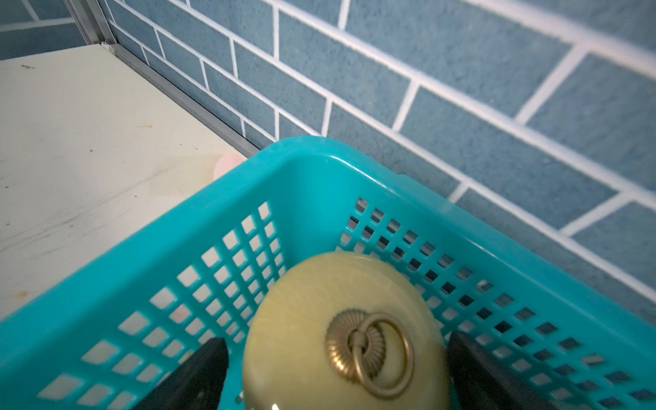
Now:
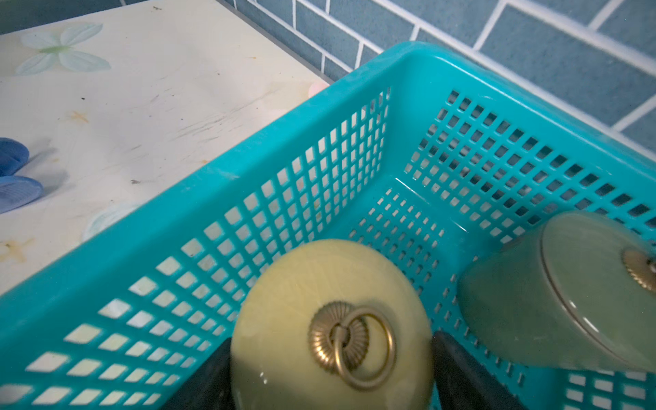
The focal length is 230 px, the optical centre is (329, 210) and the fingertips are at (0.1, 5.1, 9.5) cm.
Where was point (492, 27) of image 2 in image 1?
[408, 109]
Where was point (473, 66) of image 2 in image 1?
[373, 165]
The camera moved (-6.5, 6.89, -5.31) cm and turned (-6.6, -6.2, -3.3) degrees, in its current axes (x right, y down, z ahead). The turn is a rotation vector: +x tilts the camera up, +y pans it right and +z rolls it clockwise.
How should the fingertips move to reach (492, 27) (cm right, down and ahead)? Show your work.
Same point in image 1: (408, 109)
Lens distortion: small, but non-square pixels can throw off triangulation
Depth ~ 20.2 cm
Right of the camera ~ 14.3 cm
Down from the camera ~ -15.1 cm
Offset = (right, down, depth) - fingertips = (14.3, -15.1, 20.2) - (0.1, 5.1, 9.5) = (14.2, -20.2, 10.7) cm
Between the fingers? no
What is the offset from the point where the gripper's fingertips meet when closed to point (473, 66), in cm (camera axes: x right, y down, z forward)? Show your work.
Same point in image 1: (373, 165)
Lens distortion: small, but non-square pixels can throw off triangulation
Depth ~ 16.9 cm
Right of the camera ~ 10.6 cm
Down from the camera ~ -9.9 cm
Offset = (right, down, depth) - fingertips = (10.6, -9.9, 16.9) - (0.1, 5.1, 9.5) = (10.5, -15.0, 7.4) cm
Between the fingers? no
